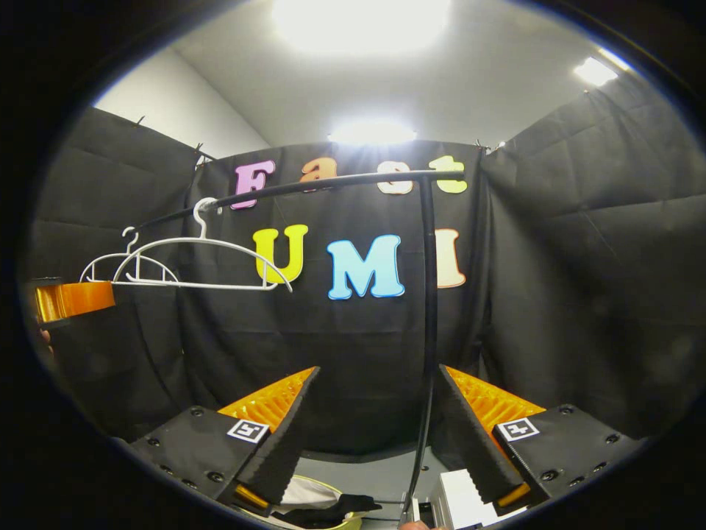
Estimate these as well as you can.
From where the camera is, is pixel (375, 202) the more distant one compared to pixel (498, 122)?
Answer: no
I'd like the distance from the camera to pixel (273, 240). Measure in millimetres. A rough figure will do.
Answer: about 1114mm
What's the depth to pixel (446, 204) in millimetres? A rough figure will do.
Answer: about 1029mm
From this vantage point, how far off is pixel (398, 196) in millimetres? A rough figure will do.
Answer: about 1077mm
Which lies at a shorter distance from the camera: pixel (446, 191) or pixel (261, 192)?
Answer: pixel (261, 192)
